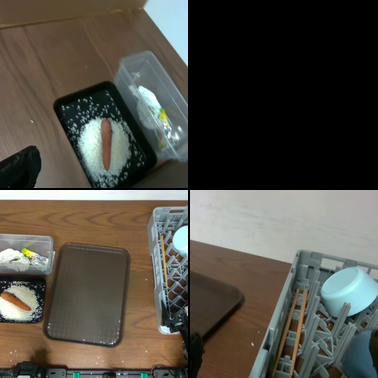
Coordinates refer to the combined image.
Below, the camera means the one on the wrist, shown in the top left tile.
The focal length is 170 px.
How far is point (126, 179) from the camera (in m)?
0.438
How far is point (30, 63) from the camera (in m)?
0.488
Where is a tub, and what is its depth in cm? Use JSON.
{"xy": [179, 112], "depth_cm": 52.5}
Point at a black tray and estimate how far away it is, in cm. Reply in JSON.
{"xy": [67, 104], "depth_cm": 47.1}
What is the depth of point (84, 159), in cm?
42.6
